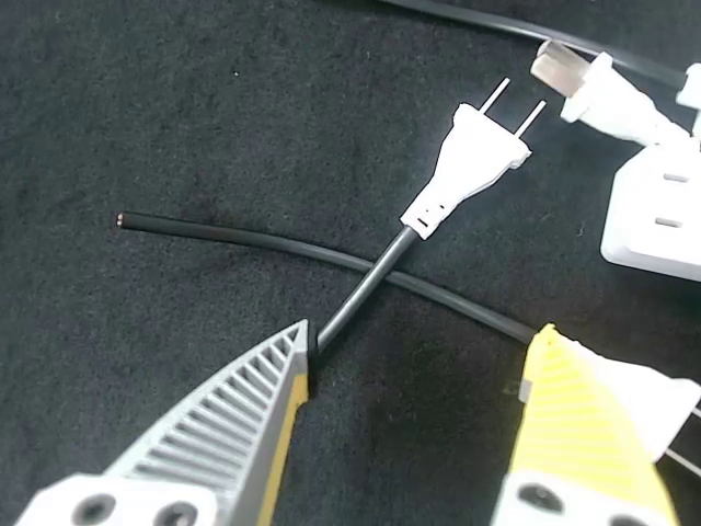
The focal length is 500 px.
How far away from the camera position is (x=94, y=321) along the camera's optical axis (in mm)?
161

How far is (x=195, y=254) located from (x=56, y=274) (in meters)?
0.05

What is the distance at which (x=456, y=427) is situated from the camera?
14.1cm

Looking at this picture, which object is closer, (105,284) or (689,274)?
(689,274)

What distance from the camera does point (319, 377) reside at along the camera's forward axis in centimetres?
14.8

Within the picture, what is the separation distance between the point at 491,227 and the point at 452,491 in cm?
7.5

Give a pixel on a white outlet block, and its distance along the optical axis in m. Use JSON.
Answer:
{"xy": [657, 214], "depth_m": 0.123}

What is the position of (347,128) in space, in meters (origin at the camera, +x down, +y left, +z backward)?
(-0.041, -0.003, -0.158)

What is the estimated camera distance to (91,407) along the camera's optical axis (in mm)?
157

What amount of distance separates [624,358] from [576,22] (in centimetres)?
10.1

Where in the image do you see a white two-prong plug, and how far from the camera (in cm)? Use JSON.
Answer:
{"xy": [477, 153], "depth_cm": 14.0}

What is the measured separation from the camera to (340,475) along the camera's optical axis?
0.470 feet

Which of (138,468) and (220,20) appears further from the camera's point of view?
(220,20)

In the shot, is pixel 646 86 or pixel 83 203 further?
pixel 83 203

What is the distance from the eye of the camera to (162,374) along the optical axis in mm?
156

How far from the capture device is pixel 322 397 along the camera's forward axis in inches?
5.80

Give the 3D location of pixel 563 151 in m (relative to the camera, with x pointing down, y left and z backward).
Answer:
(-0.031, -0.066, -0.148)

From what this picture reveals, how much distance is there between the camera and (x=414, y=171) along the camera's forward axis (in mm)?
153

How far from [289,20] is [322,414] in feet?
0.42
